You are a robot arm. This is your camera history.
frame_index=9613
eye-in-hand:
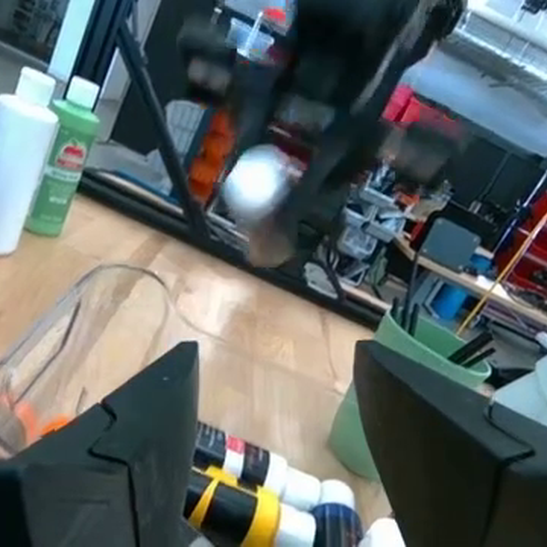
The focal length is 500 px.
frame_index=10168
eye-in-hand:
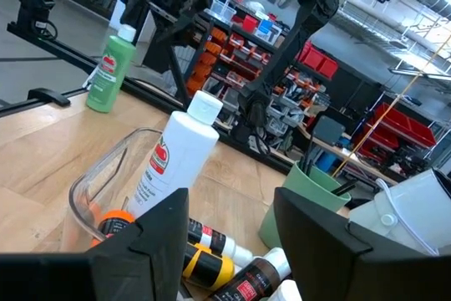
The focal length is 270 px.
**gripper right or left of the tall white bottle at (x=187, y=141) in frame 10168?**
right

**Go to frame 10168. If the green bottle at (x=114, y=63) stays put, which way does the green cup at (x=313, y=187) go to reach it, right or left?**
left

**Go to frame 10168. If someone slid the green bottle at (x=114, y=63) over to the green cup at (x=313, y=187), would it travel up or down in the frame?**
down

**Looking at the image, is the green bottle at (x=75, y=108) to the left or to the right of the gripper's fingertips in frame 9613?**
left

